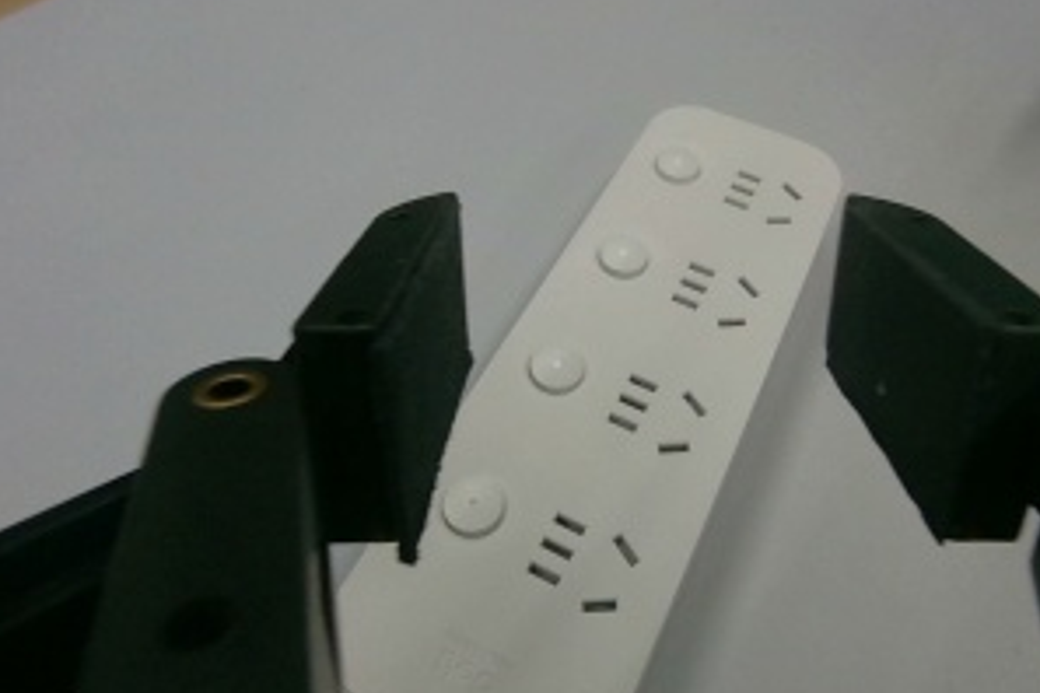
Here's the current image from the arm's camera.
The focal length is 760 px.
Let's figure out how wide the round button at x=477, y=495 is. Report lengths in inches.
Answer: 0.5 inches.
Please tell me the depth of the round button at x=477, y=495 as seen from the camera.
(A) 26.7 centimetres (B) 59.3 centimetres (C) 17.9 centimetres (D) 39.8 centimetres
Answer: C
